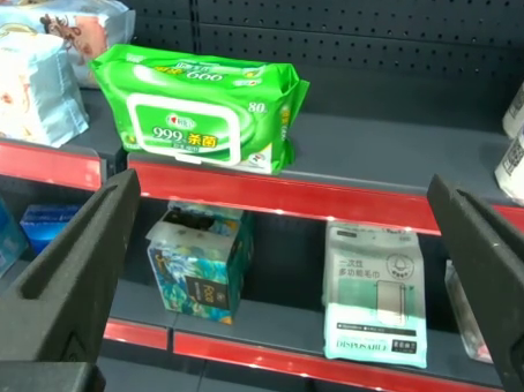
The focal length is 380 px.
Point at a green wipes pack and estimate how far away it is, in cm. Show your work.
Location: (201, 104)
Edge pixels: (189, 160), (201, 56)
Apparent span = √((201 - 189)² + (160 - 56)²) = 105 px
Actual span ≈ 10.7 cm
Depth = focal length × actual span / apparent span = 380 × 10.7 / 105 = 38.7 cm
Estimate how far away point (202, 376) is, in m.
0.93
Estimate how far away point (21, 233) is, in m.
0.78
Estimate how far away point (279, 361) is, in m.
0.71
